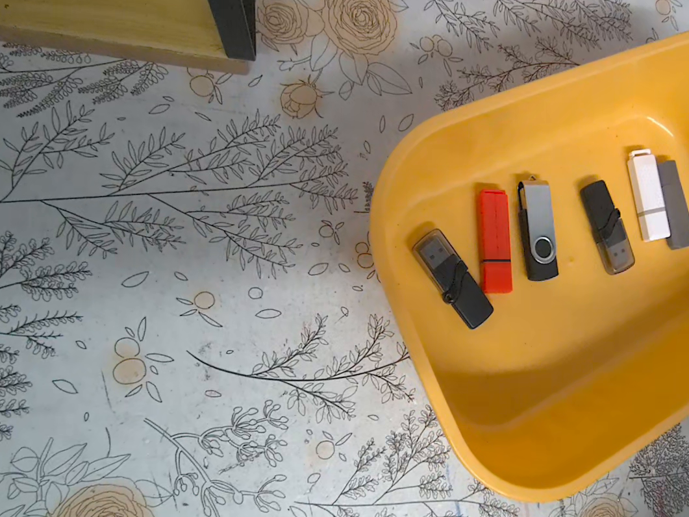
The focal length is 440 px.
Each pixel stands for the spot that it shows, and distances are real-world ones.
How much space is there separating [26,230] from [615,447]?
27.6 centimetres

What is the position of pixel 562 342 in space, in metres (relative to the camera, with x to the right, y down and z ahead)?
(0.130, 0.047, 0.239)

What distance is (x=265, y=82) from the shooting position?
24.7cm

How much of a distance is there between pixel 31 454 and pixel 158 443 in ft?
0.152

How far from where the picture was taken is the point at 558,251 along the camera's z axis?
0.246 m

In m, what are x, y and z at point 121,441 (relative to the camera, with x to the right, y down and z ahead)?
(-0.096, 0.078, 0.220)

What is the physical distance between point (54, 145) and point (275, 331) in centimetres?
11.9

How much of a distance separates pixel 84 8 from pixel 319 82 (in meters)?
0.098

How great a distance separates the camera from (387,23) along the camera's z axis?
0.257 m

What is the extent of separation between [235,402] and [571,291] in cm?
19.5

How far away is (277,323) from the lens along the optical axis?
0.761ft

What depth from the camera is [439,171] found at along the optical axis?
234mm

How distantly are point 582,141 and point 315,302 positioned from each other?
0.188 meters

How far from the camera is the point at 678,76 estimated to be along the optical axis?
9.20 inches

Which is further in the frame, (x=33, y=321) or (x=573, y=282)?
(x=573, y=282)

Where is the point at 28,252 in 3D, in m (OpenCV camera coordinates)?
(-0.130, 0.000, 0.228)

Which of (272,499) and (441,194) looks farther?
(441,194)

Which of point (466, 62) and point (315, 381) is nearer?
point (315, 381)

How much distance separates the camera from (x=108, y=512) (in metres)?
0.215

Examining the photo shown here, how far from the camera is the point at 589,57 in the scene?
0.881 feet

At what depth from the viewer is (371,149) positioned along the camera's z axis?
248mm
